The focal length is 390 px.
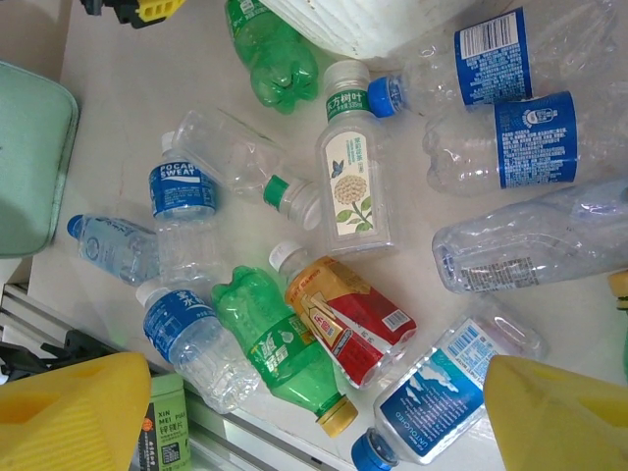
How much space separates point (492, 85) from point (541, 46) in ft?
0.107

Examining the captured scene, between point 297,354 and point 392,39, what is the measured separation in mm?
245

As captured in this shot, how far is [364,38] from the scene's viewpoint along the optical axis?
0.889ft

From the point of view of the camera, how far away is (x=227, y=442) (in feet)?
1.304

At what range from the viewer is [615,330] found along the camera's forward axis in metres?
0.246

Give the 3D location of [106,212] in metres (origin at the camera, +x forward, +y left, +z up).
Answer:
(0.521, 0.279, 0.032)

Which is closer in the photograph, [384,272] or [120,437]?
[120,437]

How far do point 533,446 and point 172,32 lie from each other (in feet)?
1.773

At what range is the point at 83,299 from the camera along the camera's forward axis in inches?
21.13

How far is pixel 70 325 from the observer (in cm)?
55.0

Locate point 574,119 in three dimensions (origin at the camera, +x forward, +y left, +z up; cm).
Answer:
(21.5, -14.8, 6.6)

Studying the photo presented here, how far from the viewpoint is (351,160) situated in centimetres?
28.1

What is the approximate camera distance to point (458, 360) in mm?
242

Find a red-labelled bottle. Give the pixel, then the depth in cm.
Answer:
[344,318], 27.5 cm

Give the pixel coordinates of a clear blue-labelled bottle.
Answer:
(442, 389)

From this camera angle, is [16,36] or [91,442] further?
[16,36]

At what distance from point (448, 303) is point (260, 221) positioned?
0.195 m

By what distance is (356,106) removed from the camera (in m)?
0.302

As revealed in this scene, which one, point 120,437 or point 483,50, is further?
point 483,50
